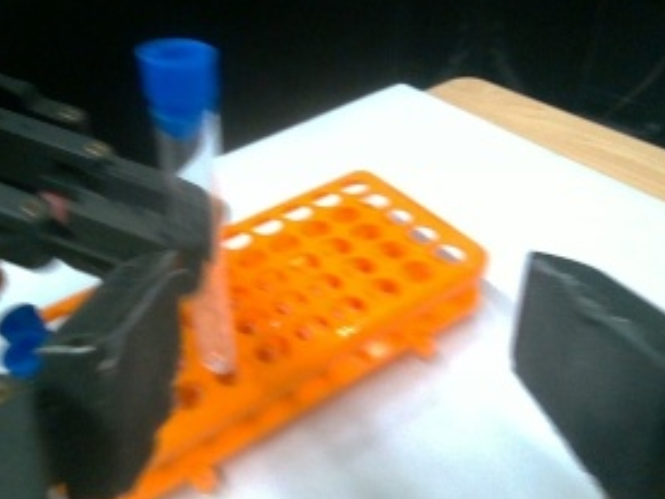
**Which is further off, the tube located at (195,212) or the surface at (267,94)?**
surface at (267,94)

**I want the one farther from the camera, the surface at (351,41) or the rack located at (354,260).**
surface at (351,41)

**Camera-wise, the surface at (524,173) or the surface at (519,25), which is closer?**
surface at (524,173)

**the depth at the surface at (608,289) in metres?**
0.088

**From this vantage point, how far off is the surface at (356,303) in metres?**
0.277

